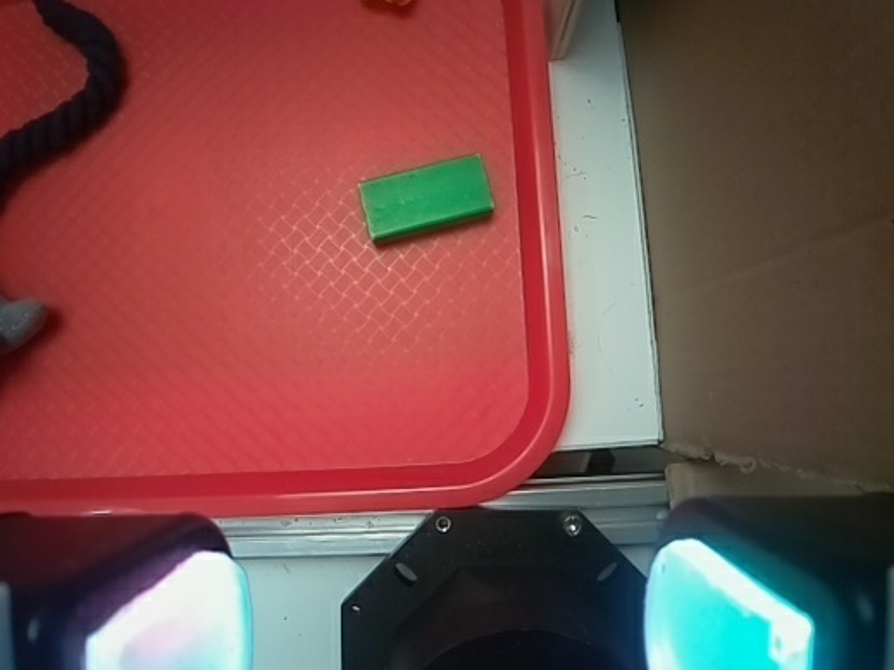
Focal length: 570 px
Query: 2cm of clearance, enough for the green block? Answer in JSON.
Result: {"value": false}
Query: What depth does the camera see the green block at in cm? No need to be exact. Answer in JSON.
Result: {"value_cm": 28}
Query: how long is the thing, the green block
Answer in cm. No need to be exact. Answer in JSON.
Result: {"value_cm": 6}
